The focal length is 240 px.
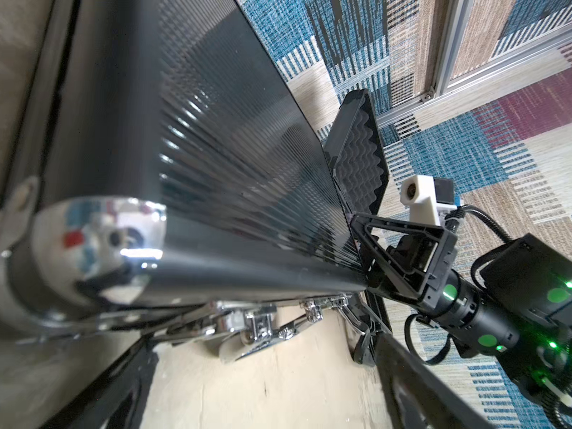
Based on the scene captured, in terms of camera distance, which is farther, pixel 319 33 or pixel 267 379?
pixel 319 33

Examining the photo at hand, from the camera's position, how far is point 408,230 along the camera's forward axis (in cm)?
24.1

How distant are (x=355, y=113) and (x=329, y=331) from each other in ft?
1.276

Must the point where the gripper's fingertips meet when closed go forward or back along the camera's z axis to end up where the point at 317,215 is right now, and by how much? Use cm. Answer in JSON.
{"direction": "forward", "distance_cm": 10.0}

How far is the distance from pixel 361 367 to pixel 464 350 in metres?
0.195

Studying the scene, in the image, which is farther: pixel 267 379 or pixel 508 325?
pixel 508 325

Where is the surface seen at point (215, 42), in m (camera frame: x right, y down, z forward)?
(-0.037, -0.085, 0.122)

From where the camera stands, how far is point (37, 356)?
7.2cm

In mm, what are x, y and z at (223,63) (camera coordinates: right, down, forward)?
(-33, -75, 122)

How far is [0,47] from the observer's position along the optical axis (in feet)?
0.280

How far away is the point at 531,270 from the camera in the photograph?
0.248m

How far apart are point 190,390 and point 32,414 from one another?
0.063 meters

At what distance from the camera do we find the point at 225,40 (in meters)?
0.133

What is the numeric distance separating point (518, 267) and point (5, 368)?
0.364 metres

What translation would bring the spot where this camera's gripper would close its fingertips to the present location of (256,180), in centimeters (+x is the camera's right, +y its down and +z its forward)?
(-0.7, -6.4, 2.1)

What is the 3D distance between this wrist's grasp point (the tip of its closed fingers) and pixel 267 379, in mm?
105

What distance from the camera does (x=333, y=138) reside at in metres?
0.496

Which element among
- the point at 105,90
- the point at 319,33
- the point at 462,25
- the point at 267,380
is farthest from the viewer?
the point at 462,25

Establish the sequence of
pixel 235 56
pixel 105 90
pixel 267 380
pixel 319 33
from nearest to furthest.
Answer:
pixel 105 90, pixel 235 56, pixel 267 380, pixel 319 33

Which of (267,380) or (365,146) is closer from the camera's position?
(267,380)

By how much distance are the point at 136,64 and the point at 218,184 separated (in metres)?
0.042

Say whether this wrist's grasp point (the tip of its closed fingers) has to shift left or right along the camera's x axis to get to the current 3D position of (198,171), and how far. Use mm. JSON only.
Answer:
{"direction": "left", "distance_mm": 22}

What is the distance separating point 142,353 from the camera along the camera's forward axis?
7.7 centimetres

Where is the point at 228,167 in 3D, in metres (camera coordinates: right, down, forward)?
(-0.024, -0.018, 0.097)

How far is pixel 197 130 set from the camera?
84 millimetres

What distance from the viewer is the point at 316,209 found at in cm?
20.0

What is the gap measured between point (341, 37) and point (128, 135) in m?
0.595
